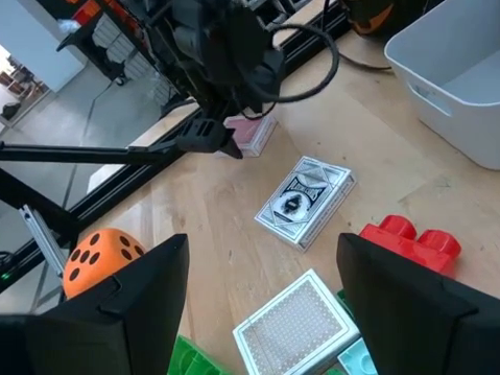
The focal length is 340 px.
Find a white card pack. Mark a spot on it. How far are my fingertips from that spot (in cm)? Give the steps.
Where the fingertips would meet: at (262, 246), depth ≈ 10.9 cm
White card pack: at (294, 214), depth ≈ 33.2 cm
Forward = object depth − fingertip depth = 33.2 − 10.9 = 22.3 cm
Right of the fingertips ≈ 5.3 cm
Down from the fingertips ≈ 0.7 cm
Distance = √(forward² + right² + down²) = √(22.3² + 5.3² + 0.7²) = 22.9 cm
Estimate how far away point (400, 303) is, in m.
0.072
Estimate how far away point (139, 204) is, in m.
0.568
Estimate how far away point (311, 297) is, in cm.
27.1
